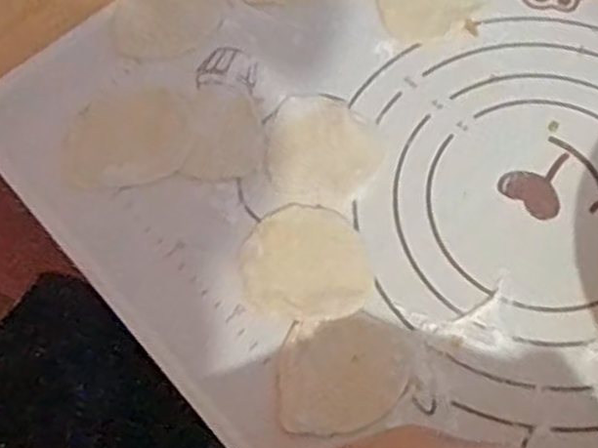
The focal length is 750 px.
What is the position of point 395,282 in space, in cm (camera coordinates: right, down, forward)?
(4.8, 2.9, 37.3)

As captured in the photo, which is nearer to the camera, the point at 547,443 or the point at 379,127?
the point at 547,443

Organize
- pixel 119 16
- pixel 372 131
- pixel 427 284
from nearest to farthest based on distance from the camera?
pixel 427 284
pixel 372 131
pixel 119 16

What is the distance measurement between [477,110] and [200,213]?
0.161m

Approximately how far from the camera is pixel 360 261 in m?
0.380

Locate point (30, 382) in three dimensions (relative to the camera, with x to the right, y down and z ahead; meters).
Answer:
(-0.146, 0.086, 0.422)

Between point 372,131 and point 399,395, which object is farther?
point 372,131

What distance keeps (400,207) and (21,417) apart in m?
0.236

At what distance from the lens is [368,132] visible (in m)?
0.410

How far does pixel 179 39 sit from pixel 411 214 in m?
0.175

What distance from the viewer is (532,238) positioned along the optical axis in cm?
37.7

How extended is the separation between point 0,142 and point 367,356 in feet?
0.774

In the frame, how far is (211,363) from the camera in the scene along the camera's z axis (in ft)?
1.198

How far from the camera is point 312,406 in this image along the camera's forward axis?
13.73 inches

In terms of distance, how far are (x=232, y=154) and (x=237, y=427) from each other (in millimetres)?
146

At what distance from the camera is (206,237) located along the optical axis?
395 mm

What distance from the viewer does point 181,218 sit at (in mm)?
401

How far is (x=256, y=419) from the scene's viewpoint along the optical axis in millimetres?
350

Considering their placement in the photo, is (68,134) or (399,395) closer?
(399,395)

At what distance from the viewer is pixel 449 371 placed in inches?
13.91

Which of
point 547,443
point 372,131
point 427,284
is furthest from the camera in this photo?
point 372,131

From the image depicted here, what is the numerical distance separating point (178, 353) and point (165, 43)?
18.8cm

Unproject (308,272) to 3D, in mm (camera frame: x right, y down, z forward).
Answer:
(5, 24, 378)
